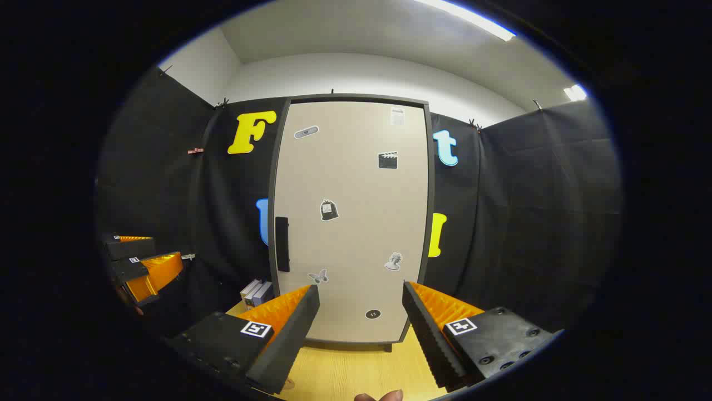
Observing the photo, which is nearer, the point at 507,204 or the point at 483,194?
the point at 507,204

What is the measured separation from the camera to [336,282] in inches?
14.55

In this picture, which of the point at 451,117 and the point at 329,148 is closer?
the point at 329,148

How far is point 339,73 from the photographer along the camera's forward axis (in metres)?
1.00

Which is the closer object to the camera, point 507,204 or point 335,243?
point 335,243

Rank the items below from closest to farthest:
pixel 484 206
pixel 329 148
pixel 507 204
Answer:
pixel 329 148
pixel 507 204
pixel 484 206

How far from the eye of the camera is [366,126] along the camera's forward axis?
36.2 cm

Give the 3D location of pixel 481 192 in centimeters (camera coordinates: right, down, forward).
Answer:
(75.6, -8.1, 88.5)

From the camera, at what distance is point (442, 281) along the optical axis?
0.93 m

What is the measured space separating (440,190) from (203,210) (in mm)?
1321

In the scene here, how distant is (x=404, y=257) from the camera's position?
1.197 feet

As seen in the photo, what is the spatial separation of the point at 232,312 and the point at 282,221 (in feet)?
1.77

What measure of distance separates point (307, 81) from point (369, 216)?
1202 mm

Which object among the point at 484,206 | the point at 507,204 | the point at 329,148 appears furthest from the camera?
the point at 484,206

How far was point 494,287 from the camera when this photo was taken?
65.2 centimetres

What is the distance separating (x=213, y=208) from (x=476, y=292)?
5.213 feet

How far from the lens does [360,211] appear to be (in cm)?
36.3

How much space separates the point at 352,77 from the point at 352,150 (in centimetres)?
116.2

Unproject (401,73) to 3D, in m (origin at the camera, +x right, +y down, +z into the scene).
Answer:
(0.333, -1.107, 0.954)

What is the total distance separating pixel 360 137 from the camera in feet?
1.19

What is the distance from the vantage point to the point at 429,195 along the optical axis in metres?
0.36

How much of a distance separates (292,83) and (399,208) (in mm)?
1193

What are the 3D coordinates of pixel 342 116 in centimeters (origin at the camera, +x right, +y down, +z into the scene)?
(-3.4, -23.1, 36.2)
